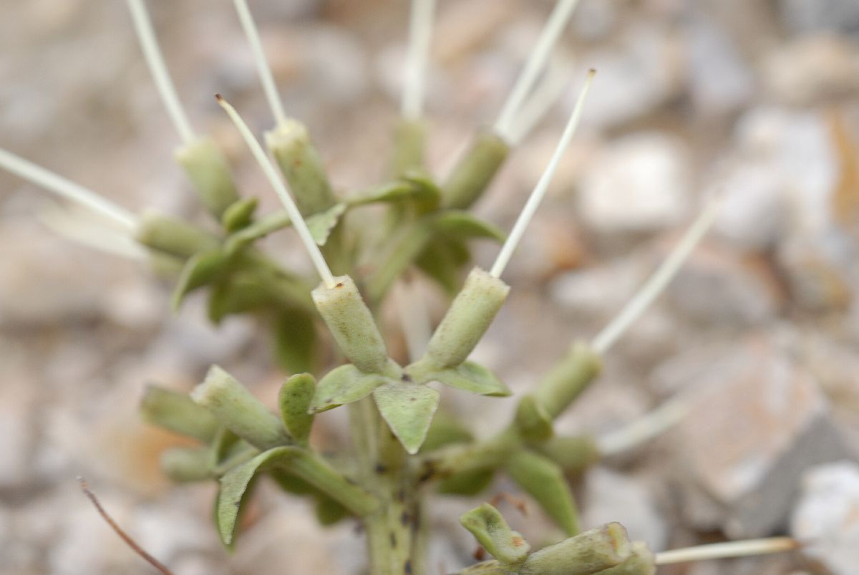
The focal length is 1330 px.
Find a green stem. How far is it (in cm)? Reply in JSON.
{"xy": [390, 493], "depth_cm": 11.7}
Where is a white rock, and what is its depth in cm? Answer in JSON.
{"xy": [751, 441], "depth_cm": 13.4}
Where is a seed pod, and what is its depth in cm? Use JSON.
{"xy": [467, 320], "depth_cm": 10.7}
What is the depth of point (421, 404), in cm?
10.3
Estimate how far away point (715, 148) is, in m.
0.18
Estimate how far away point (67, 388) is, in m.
0.17
